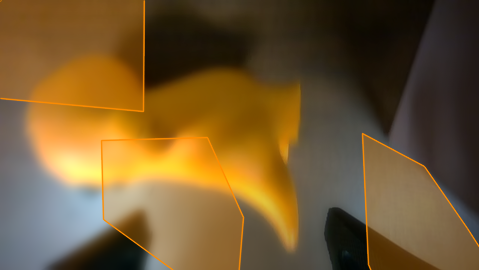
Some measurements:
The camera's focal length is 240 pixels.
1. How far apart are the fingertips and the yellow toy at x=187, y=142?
1.5 inches
